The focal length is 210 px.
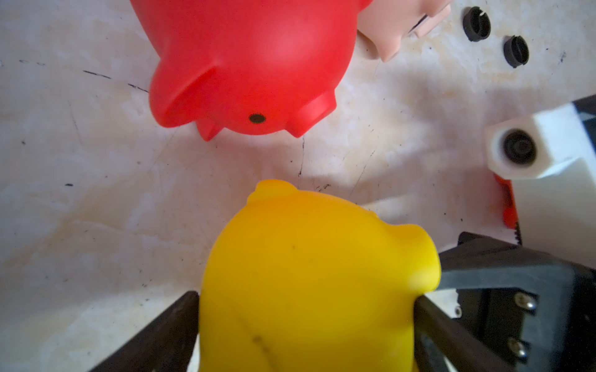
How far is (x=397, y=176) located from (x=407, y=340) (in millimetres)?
147

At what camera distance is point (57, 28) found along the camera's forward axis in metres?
0.127

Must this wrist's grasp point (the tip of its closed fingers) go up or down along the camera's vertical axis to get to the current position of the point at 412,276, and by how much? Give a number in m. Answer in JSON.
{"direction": "up", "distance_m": 0.018}

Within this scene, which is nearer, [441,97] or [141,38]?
[141,38]

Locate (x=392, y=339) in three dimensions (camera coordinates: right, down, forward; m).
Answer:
(0.032, 0.050, 0.072)

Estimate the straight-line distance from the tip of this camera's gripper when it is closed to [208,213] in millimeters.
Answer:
89

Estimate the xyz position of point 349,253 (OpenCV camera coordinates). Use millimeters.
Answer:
(18, 23, 76)

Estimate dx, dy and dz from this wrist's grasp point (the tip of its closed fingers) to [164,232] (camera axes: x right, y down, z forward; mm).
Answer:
(-90, -21, 43)

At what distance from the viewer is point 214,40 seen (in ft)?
0.241

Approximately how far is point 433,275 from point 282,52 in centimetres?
9.8

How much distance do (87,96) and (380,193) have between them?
0.223m

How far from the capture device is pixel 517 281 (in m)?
0.104

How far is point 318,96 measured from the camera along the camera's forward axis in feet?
0.328

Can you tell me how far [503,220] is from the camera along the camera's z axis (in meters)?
0.238

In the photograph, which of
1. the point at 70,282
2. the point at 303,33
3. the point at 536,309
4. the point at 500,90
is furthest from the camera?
the point at 500,90

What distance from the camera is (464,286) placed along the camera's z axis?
0.107 meters

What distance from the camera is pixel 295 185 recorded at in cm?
16.8

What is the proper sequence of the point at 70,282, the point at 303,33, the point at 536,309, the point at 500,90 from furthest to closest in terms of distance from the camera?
the point at 500,90 > the point at 70,282 > the point at 536,309 > the point at 303,33

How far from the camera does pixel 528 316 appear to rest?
4.06 inches

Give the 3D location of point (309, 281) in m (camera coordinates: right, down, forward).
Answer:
(0.003, 0.031, 0.072)

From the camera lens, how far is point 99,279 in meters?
0.127

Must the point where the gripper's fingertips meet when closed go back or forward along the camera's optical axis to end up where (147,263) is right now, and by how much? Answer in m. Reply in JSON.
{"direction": "forward", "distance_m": 0.039}

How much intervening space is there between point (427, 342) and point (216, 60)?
12.8 cm

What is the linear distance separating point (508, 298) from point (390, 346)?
90 mm

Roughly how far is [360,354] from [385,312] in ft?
0.050

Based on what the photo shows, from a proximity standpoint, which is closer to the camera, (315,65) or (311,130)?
(315,65)
